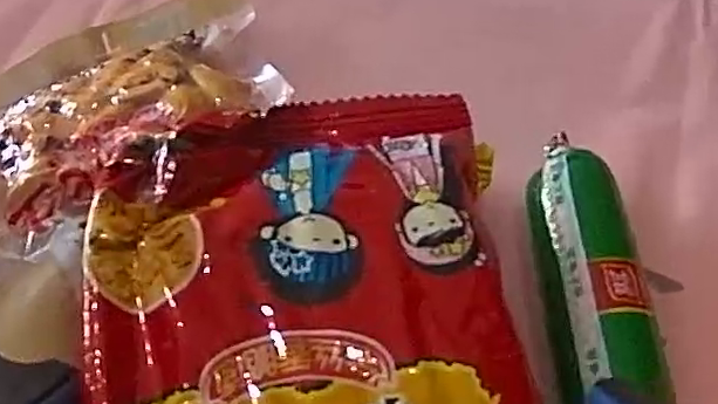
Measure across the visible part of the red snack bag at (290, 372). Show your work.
Physical size ≈ 7.7 cm
Endpoints: (86, 379), (527, 366)
Size in pixels = √((527 − 86)² + (379 − 366)²) = 441 px
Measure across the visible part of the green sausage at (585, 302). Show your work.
Physical size ≈ 2.2 cm
Endpoints: (544, 310), (648, 291)
Size in pixels = √((648 − 544)² + (310 − 291)²) = 106 px
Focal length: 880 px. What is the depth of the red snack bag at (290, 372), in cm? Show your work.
Depth = focal length × physical size ÷ size in pixels = 880 × 7.7 ÷ 441 = 15.4 cm
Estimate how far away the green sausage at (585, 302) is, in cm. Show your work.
Depth = focal length × physical size ÷ size in pixels = 880 × 2.2 ÷ 106 = 18.3 cm
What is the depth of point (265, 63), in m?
0.24
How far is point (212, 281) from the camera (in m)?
0.15
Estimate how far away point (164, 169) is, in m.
0.16
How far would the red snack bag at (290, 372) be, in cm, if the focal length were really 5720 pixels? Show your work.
Depth = focal length × physical size ÷ size in pixels = 5720 × 7.7 ÷ 441 = 99.9 cm
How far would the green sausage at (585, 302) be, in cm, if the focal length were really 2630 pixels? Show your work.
Depth = focal length × physical size ÷ size in pixels = 2630 × 2.2 ÷ 106 = 54.6 cm
